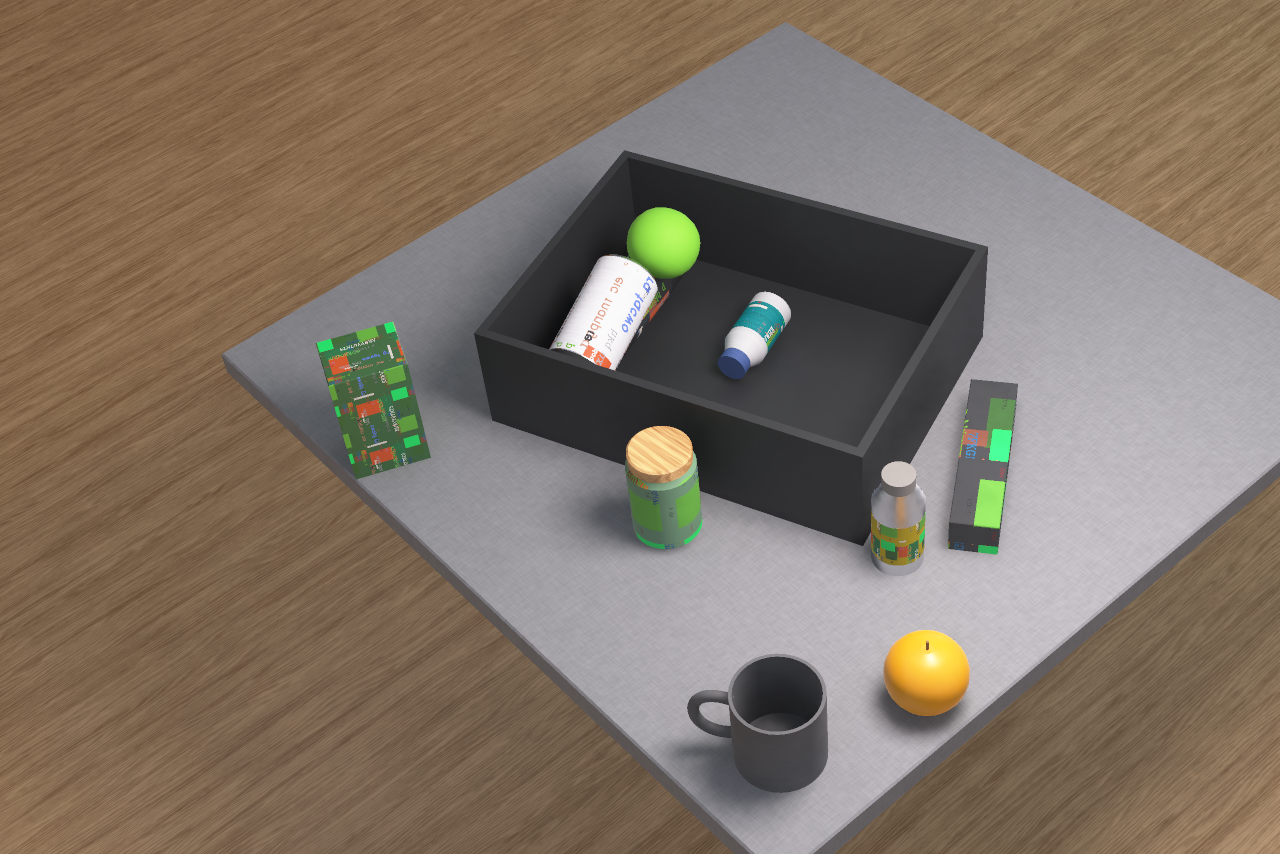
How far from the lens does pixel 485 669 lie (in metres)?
2.416

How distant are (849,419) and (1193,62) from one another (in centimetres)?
165.1

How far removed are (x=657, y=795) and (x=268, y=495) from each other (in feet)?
2.506

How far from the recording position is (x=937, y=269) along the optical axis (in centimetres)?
183.8

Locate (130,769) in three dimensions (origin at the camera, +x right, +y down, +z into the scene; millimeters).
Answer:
(-642, 432, 2357)

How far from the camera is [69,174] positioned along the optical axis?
3.227 metres

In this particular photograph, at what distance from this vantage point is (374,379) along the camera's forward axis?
174.2cm

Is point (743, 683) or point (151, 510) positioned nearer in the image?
point (743, 683)

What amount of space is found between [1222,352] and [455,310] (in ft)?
2.568

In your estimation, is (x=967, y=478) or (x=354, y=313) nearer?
(x=967, y=478)

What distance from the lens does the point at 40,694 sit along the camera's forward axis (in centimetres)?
245.2

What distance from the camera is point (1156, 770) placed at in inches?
87.62

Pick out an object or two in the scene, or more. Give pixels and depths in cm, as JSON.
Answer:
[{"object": "can", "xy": [607, 312], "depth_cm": 178.9}, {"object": "bottle", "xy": [898, 521], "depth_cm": 162.8}]

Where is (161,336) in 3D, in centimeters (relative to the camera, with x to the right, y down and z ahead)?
(-74.6, -14.1, 291.7)

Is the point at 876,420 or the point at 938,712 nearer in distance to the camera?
the point at 938,712

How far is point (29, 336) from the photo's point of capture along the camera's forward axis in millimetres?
2945

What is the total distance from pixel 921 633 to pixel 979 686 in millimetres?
80

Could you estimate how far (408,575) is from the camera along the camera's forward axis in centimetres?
253.7
